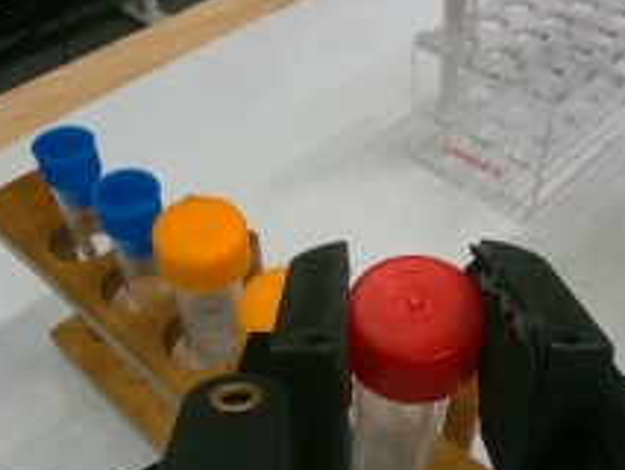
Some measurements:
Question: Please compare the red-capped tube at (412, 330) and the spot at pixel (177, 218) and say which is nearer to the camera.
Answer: the red-capped tube at (412, 330)

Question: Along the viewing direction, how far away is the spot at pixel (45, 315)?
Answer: 29.7 cm

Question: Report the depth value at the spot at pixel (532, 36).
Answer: 31.2 cm

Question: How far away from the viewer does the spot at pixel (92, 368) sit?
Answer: 25.3 cm

